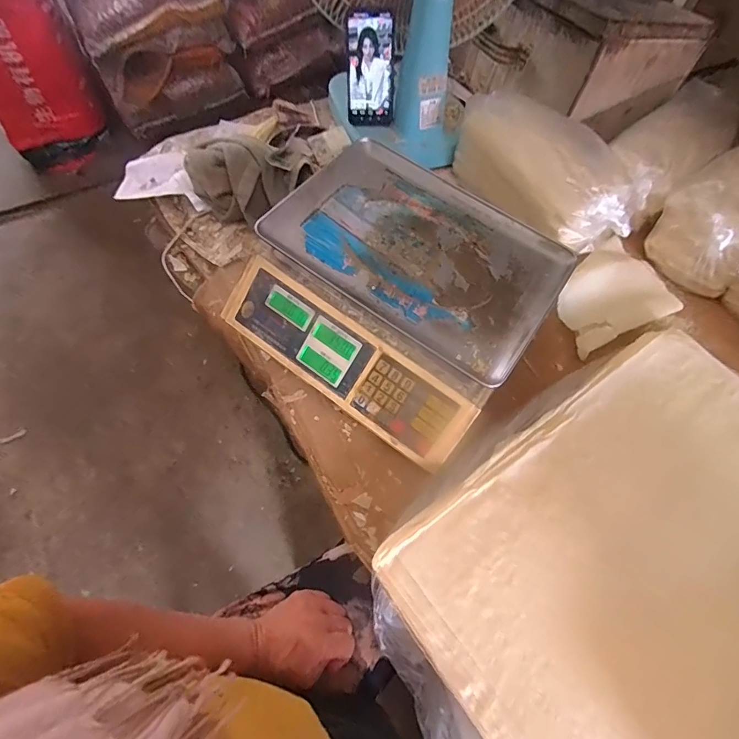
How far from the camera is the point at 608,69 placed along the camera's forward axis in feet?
2.205

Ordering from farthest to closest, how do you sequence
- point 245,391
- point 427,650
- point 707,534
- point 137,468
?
point 245,391 → point 137,468 → point 707,534 → point 427,650

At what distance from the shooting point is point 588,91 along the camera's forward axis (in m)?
0.689

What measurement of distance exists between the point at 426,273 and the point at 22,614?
0.459 meters

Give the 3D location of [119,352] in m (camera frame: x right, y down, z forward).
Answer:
(-0.620, -0.042, 1.065)

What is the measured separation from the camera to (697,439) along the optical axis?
508 mm

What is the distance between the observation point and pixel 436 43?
0.625 m

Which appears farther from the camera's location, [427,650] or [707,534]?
[707,534]

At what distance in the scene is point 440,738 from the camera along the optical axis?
0.413 meters

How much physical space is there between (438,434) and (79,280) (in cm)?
109.8

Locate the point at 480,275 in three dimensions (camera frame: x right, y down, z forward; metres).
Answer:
(0.135, -0.114, 0.521)

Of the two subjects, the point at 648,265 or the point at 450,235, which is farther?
the point at 648,265

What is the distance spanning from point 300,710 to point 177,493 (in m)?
0.686

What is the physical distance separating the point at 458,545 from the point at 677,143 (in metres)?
0.681

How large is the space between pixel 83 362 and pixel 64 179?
657 mm

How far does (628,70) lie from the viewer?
2.273ft

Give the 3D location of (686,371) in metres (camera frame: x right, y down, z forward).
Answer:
(0.407, 0.002, 0.551)

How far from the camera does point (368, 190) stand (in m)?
0.565

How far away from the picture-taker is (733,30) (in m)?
0.990

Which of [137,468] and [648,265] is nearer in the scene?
[648,265]

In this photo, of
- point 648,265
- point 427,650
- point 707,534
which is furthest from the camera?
point 648,265

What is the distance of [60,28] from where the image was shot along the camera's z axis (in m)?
1.114

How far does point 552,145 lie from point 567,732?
2.201 feet
